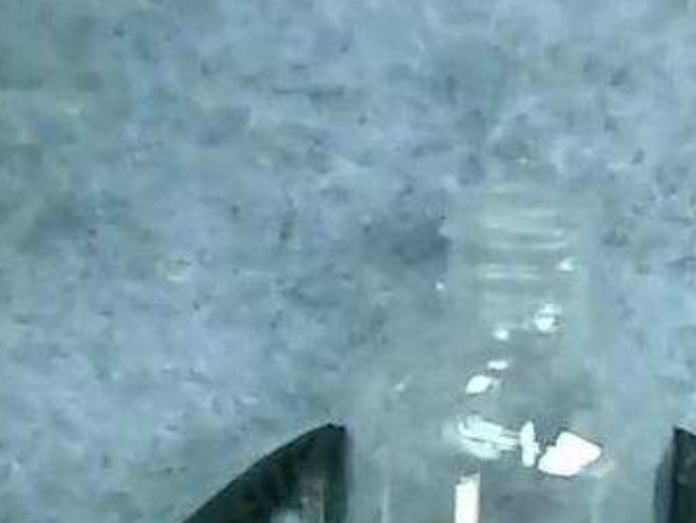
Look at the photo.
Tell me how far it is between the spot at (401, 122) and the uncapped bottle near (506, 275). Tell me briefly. Going straight from the spot at (401, 122) to the uncapped bottle near (506, 275) covers 25 millimeters.
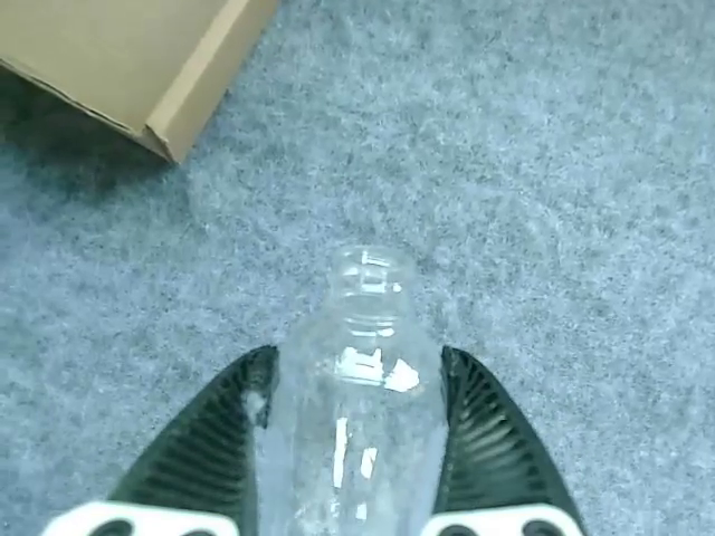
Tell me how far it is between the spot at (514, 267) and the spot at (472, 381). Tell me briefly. Going straight from the spot at (514, 267) to the spot at (472, 381) covers 108 millimeters.
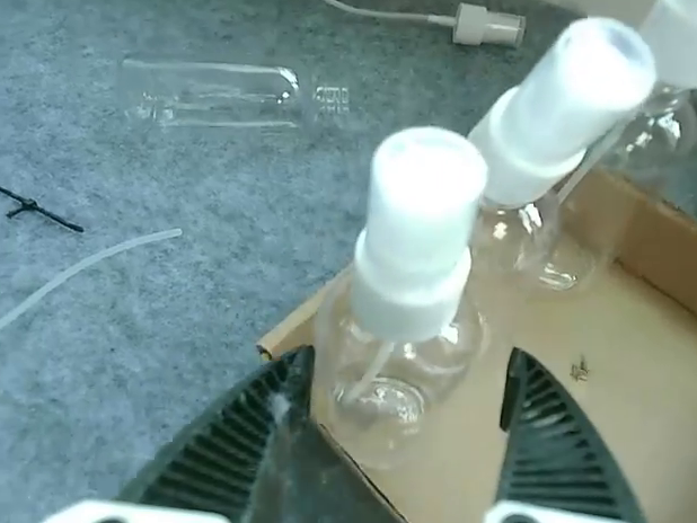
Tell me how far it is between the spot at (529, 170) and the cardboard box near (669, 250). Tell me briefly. Going straight from the spot at (529, 170) to the cardboard box near (669, 250) covers 138 millimeters.
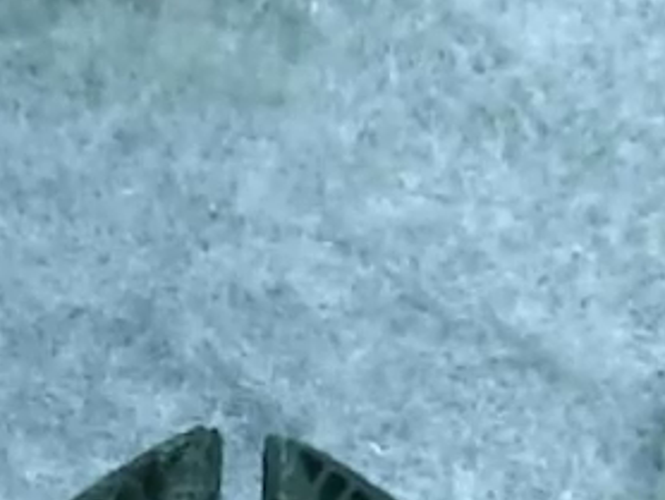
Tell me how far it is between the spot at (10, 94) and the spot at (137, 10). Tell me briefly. Going straight from the spot at (10, 94) to the spot at (137, 10) covers 19 millimeters.
